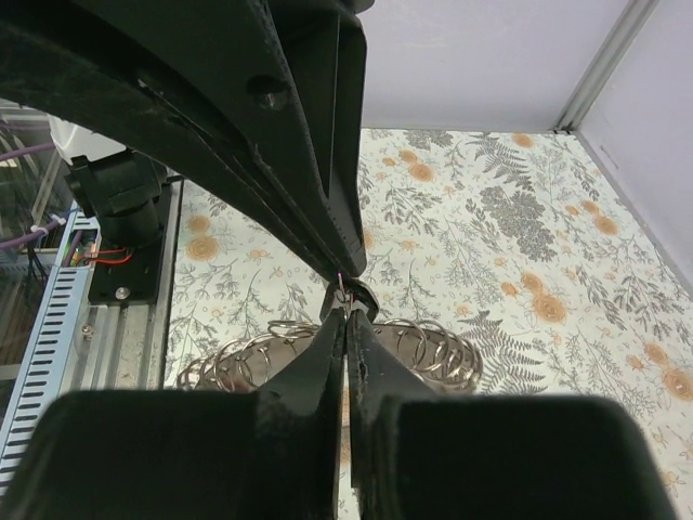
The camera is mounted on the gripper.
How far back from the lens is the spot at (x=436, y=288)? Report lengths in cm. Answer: 54.5 centimetres
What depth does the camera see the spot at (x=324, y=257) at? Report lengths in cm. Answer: 13.7 centimetres
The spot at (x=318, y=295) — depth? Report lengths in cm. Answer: 51.3 centimetres
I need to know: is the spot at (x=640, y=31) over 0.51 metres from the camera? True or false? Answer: True
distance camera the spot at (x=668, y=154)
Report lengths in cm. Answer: 66.7 centimetres
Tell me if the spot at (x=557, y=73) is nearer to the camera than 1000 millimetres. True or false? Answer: True
